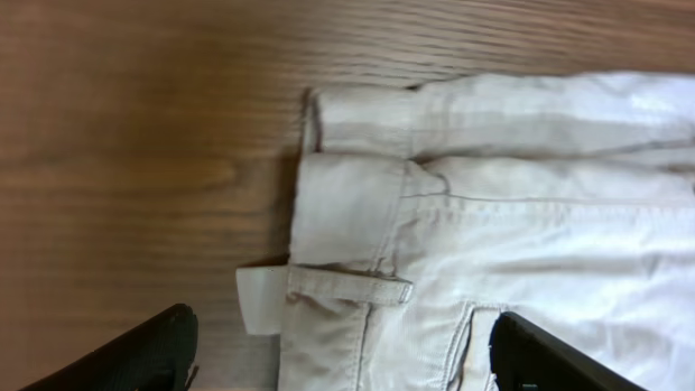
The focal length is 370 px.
The image puts the spot at (102, 141) at a depth of 6.4 inches.
The spot at (602, 259) and the spot at (516, 105) sit about 3.3 inches from each other.
The vector from the spot at (325, 214) to the spot at (397, 110) has a length of 2.2 inches.
Of the spot at (602, 259) and the spot at (325, 214), the shallower in depth is the spot at (325, 214).
Between the spot at (42, 272) and the spot at (102, 141), the distance is 2.8 inches.
From where the picture was taken, the spot at (516, 105) is about 6.5 inches away.
